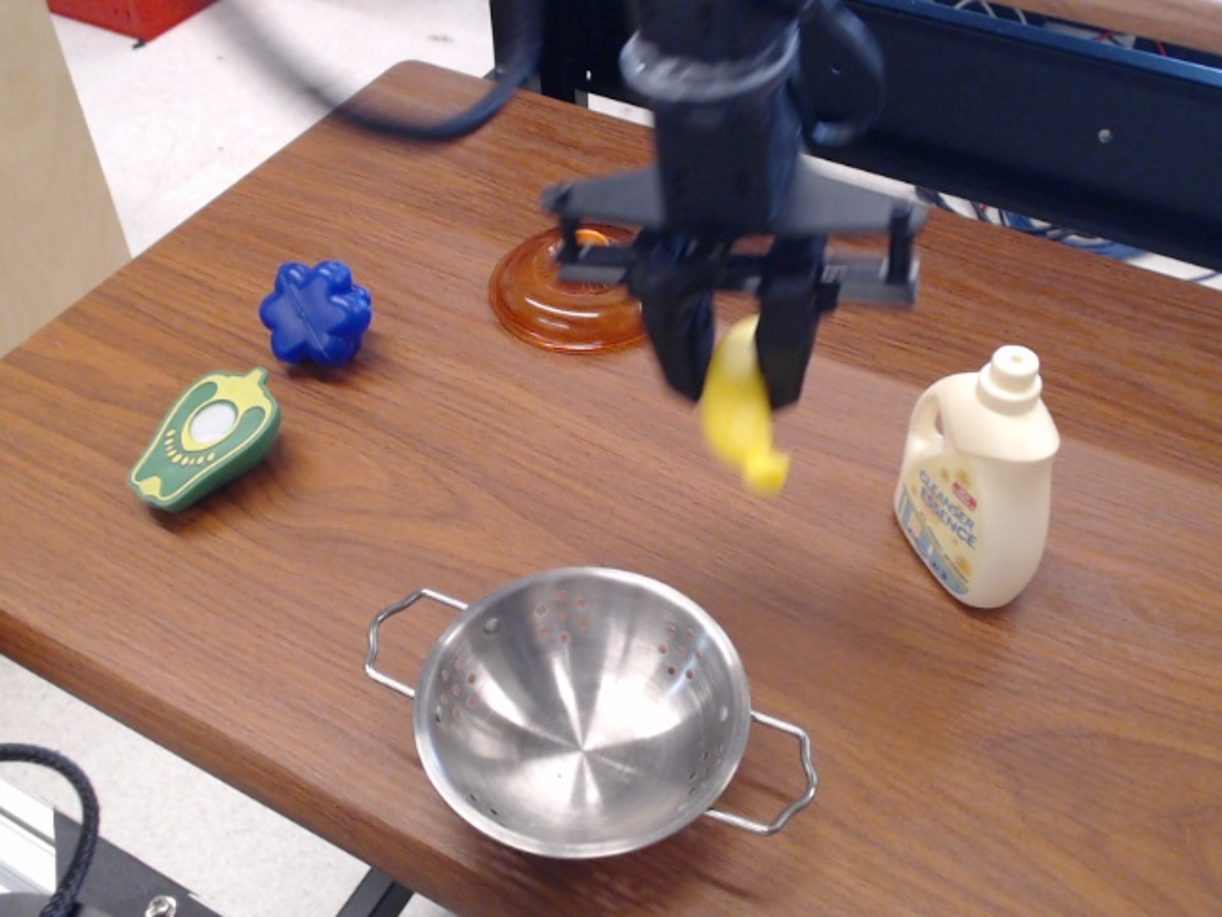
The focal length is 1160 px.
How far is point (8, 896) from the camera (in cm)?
25.8
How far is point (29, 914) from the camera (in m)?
0.26
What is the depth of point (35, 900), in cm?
25.8
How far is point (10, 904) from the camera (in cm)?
25.7
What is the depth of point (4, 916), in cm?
25.5
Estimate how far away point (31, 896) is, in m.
0.26
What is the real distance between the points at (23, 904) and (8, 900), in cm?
0.4
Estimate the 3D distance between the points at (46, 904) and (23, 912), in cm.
0.5
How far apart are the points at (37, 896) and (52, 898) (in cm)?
0.4
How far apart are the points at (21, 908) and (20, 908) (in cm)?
0.0
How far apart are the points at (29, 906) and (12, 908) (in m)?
0.004
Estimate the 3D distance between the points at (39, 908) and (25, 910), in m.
0.003
